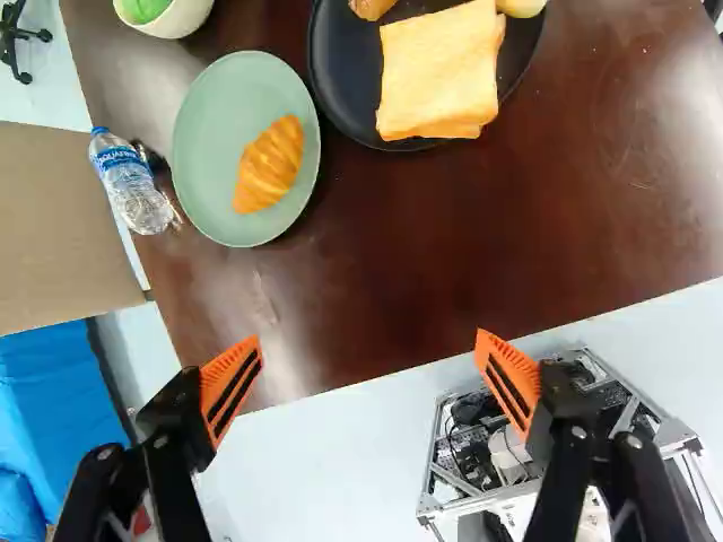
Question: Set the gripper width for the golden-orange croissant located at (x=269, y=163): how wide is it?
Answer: 6.8 cm

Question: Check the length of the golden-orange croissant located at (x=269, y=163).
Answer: 10.9 cm

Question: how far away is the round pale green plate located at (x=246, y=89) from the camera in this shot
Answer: 36.7 cm

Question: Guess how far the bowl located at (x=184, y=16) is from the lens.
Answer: 34.7 cm

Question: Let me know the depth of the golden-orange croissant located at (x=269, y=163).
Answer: 33.0 cm

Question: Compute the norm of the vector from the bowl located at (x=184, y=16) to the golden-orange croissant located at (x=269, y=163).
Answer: 24.4 cm

